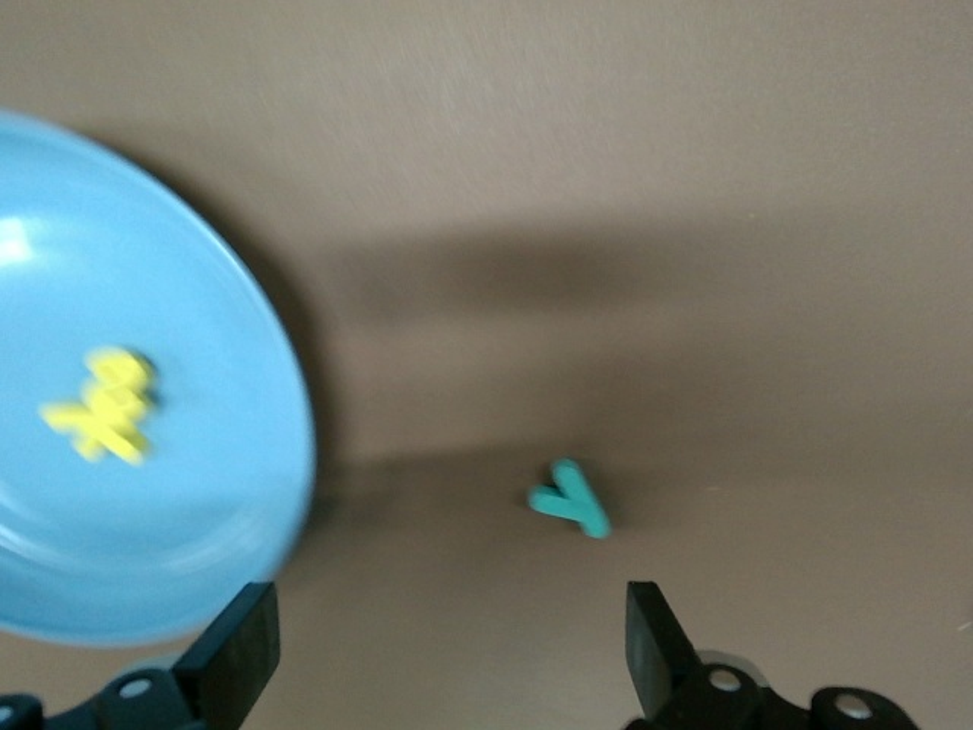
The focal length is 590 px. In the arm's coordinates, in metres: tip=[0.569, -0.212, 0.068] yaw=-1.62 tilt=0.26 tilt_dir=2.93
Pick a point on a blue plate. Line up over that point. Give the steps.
Blue plate: pixel (123, 554)
Where the gripper would land: (473, 464)
Error right in the image ≈ -0.145 m
Error up in the image ≈ -0.036 m
Image right, in the arm's axes = (cos(yaw), sin(yaw)) = (cos(-1.62), sin(-1.62)) = (-0.049, -0.999)
Image up, in the arm's axes = (-sin(yaw), cos(yaw)) = (0.999, -0.049)
Move = error right * image right + error up * image up = -0.145 * (-0.049, -0.999) + (-0.036) * (0.999, -0.049) = (-0.029, 0.147) m
New position = tip + move = (0.569, -0.212) + (-0.029, 0.147) = (0.540, -0.065) m
Distance to move = sqrt((-0.029)^2 + 0.147^2) = 0.150 m
Already lined up (within 0.02 m)? 0.150 >= 0.02, so no
